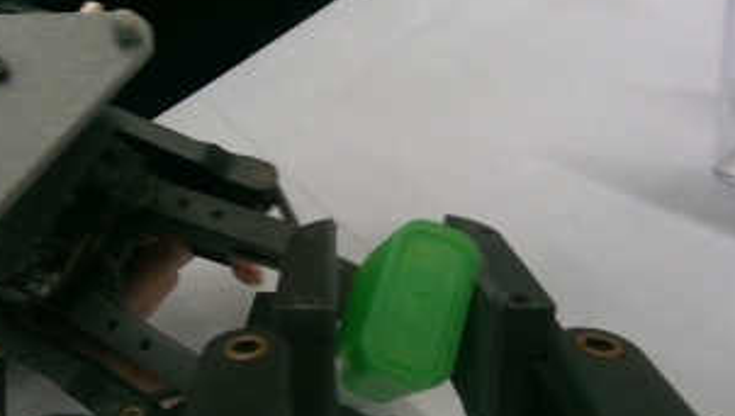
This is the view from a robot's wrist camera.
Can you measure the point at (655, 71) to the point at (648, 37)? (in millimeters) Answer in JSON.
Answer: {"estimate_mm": 34}
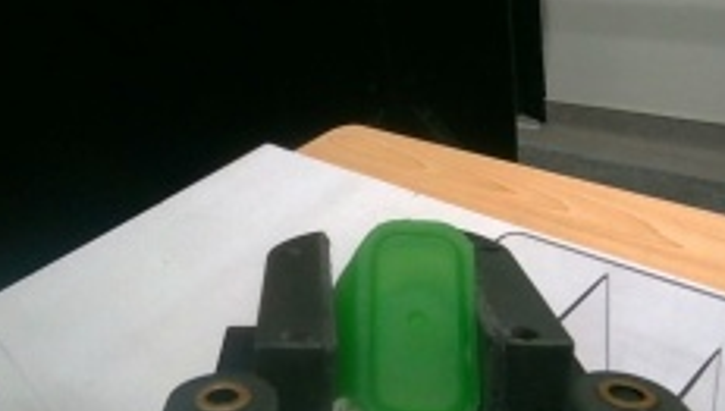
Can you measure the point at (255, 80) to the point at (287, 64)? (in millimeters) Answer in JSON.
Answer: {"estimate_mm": 81}
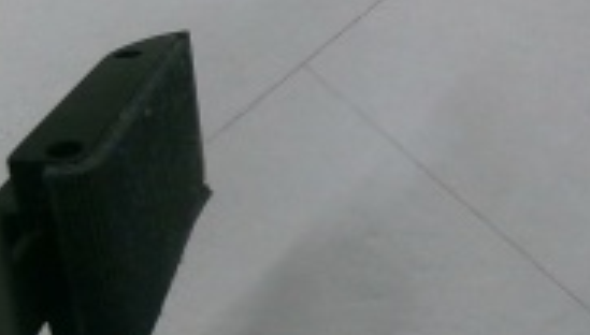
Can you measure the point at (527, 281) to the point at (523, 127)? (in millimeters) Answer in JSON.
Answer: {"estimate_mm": 35}
